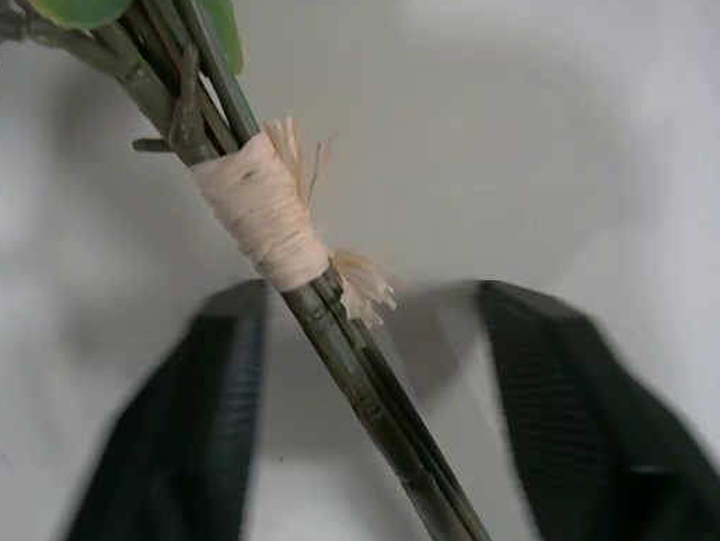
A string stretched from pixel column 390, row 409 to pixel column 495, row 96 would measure 2.5 in.
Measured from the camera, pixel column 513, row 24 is 4.1 in away.
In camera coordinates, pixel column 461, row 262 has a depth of 4.3 in.
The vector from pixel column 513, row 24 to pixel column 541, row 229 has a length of 1.6 in.
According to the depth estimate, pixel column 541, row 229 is 4.3 in from the camera.
